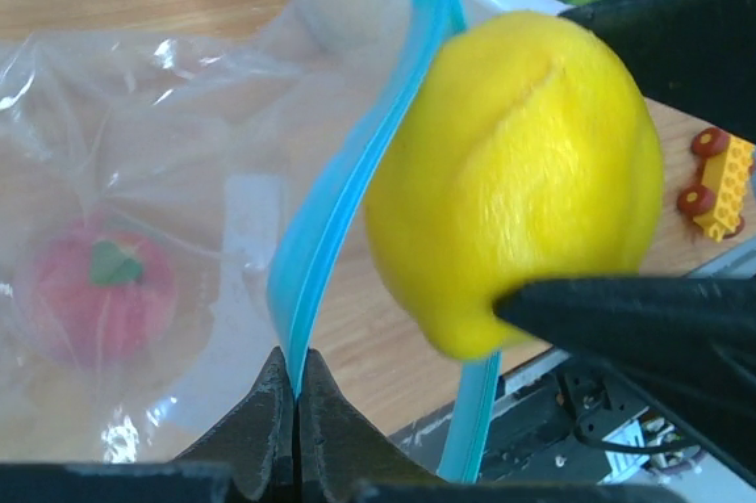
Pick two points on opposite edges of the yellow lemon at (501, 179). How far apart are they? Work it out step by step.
Physical span ~ 6.9 cm
Edges: (372, 255), (642, 97)
Span in the image = sqrt((642 - 372)**2 + (255 - 97)**2) = 313 px
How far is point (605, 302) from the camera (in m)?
0.10
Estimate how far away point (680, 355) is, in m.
0.11
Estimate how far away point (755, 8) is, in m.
0.13
